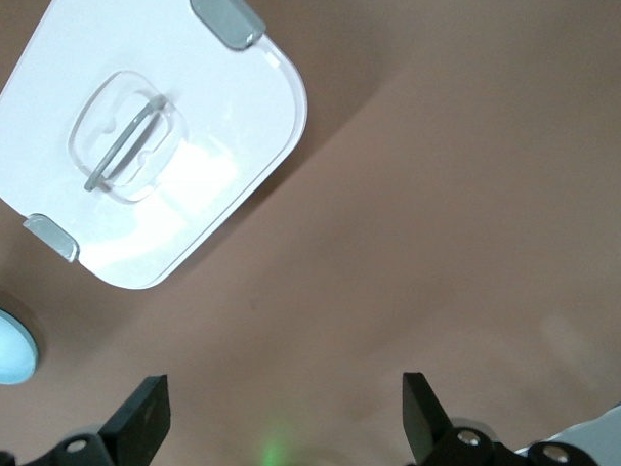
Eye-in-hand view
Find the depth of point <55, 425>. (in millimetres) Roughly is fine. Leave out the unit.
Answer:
837
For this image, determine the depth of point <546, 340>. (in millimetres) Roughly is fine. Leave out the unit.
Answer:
602
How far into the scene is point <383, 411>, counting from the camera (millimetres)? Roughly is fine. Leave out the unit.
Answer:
704
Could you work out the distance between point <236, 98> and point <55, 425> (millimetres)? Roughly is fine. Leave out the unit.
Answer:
863
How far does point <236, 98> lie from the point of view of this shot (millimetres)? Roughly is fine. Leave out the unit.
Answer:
355
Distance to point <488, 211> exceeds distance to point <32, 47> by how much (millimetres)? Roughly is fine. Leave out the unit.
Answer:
166
